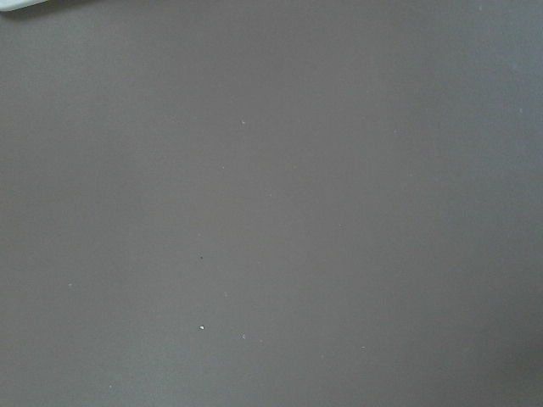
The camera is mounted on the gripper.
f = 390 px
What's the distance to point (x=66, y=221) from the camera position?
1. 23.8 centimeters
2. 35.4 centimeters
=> 2. 35.4 centimeters
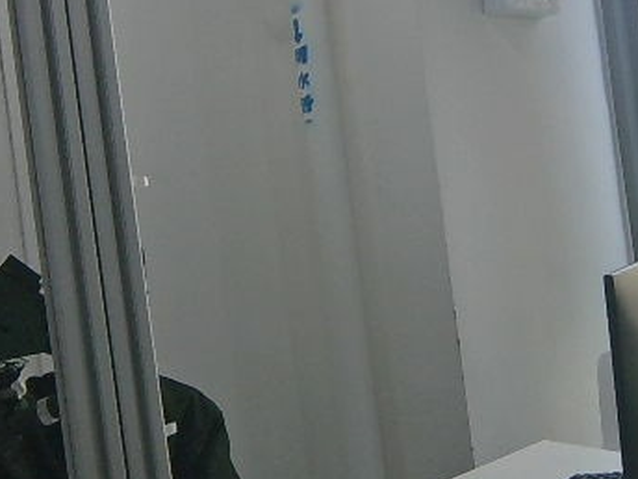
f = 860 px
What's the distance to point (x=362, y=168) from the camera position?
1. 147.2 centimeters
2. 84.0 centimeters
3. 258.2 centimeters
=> 3. 258.2 centimeters
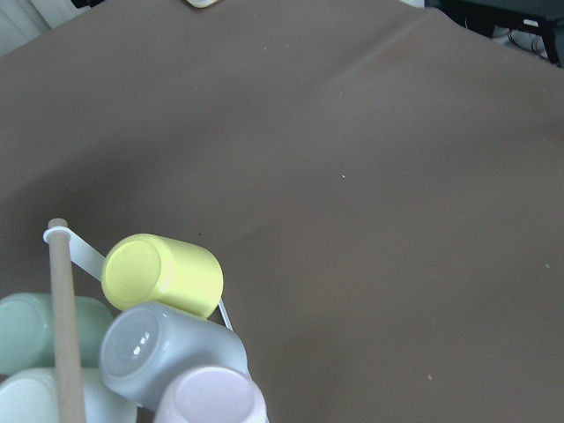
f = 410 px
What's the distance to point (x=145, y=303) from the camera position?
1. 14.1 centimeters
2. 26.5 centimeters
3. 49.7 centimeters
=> 2. 26.5 centimeters
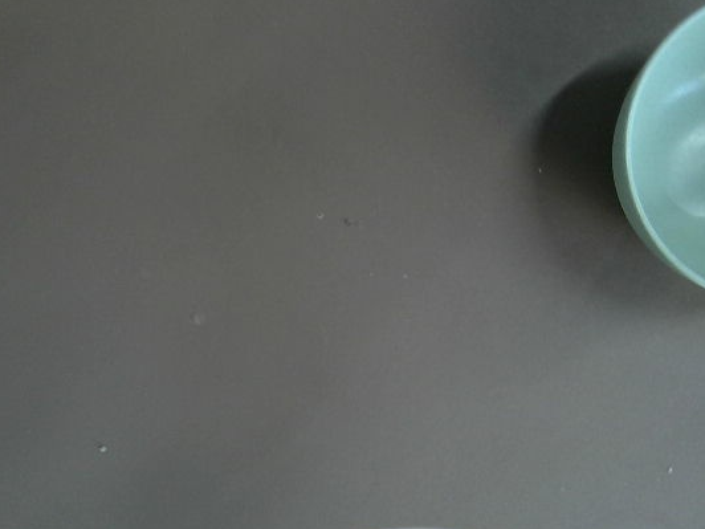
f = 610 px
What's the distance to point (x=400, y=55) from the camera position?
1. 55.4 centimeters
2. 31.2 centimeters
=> 2. 31.2 centimeters
